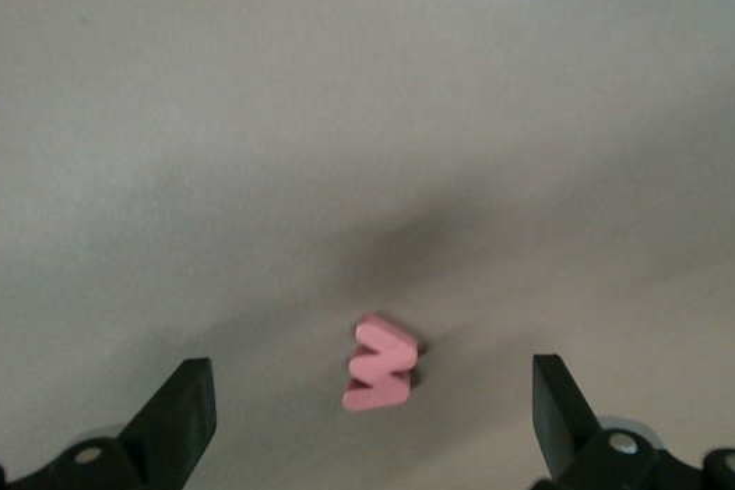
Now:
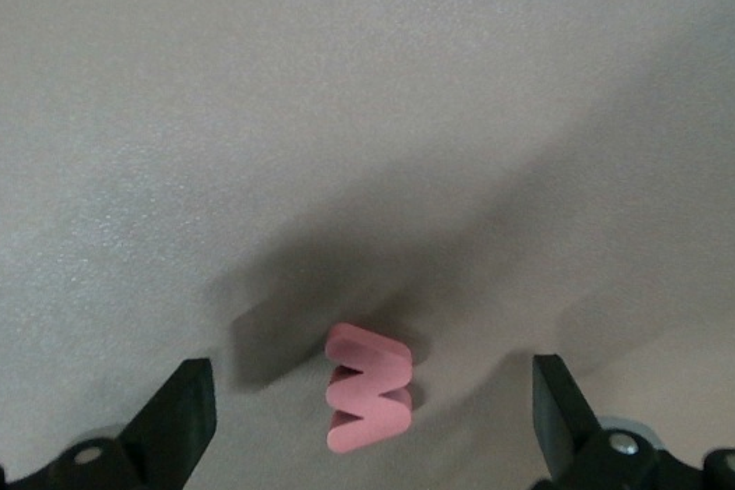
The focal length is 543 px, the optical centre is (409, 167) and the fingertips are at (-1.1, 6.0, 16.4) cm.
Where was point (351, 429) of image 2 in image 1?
[362, 394]
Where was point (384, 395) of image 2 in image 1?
[392, 373]
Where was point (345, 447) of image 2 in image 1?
[357, 407]
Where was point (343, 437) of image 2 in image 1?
[355, 400]
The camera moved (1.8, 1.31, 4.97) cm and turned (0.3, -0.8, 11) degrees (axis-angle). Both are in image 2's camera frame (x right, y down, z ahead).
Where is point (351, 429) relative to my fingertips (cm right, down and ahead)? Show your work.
Same point in image 1: (362, 394)
Lens distortion: small
Without the rotation = (362, 394) rotated by (-0.3, 0.8, -11) degrees = (414, 401)
Parallax in x = 414 - 351 = 63 px
Pixels from centre = 414 - 409 = 5 px
Depth = (focal length · move right - pixels from centre · move ahead) / parallax = (543 · 1.8 - 5 · 4.97) / 63 = (977.4 - 24.85) / 63 = 952.55 / 63 = 15.1 cm
Right of the camera = (x - centre x) · depth / focal length = (351 - 409) · 15.1 / 543 = -1.6 cm
Down from the camera = (y - centre y) · depth / focal length = (429 - 167) · 15.1 / 543 = 7.3 cm
Offset = (right, down, depth) - fingertips = (-1.6, 7.3, 15.1) - (-1.1, 6.0, 16.4) = (-0.5, 1.3, -1.3) cm
Between the fingers? maybe
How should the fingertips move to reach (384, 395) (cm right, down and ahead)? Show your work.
Same point in image 1: (392, 373)
Lens distortion: small
Without the rotation = (392, 373) rotated by (-0.3, 0.8, -11) degrees = (439, 375)
Parallax in x = 439 - 384 = 55 px
Pixels from centre = 439 - 409 = 30 px
Depth = (focal length · move right - pixels from centre · move ahead) / parallax = (543 · 1.8 - 30 · 4.97) / 55 = (977.4 - 149.1) / 55 = 828.3 / 55 = 15.1 cm
Right of the camera = (x - centre x) · depth / focal length = (384 - 409) · 15.1 / 543 = -0.7 cm
Down from the camera = (y - centre y) · depth / focal length = (395 - 167) · 15.1 / 543 = 6.3 cm
Offset = (right, down, depth) - fingertips = (-0.7, 6.3, 15.1) - (-1.1, 6.0, 16.4) = (0.4, 0.3, -1.3) cm
Between the fingers? yes
